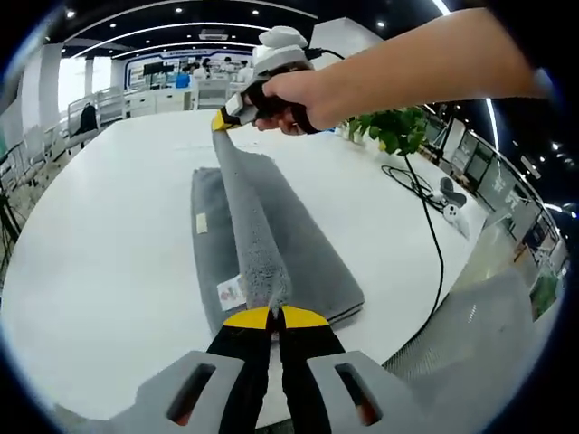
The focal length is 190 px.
The vector from the surface at x=384, y=361 to the surface at x=148, y=98 has a length of 298.6 cm.
The camera sees the surface at x=253, y=302 at a depth of 11.6 cm.
From where the picture was taken, the surface at x=130, y=221 is about 23.0 cm away.
Of the surface at x=359, y=235 and the surface at x=384, y=344, nearest the camera position is the surface at x=384, y=344.
From where the picture was taken, the surface at x=313, y=95 is about 16.0 cm away.
Measured from the camera, the surface at x=148, y=98 is 165.7 cm away.
